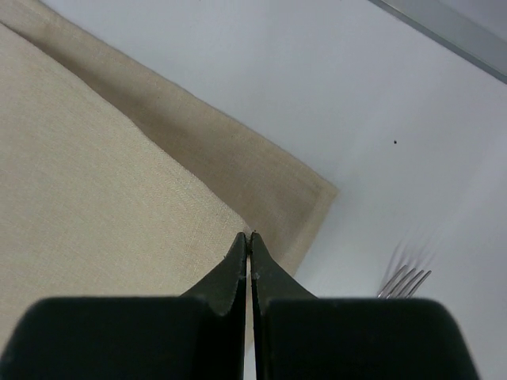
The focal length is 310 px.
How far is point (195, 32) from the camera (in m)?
0.231
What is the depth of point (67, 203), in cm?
24.2
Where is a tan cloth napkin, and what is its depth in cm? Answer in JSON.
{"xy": [106, 215], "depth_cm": 24.5}
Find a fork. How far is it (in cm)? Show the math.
Location: (404, 288)
Endpoints: (394, 275), (414, 292)
Span in pixels = sqrt((414 - 394)**2 + (292 - 275)**2) = 26 px
Actual span ~ 2.1 cm
Depth = focal length * actual span / span in pixels = 310 * 2.1 / 26 = 25.0 cm
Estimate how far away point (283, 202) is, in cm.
24.3
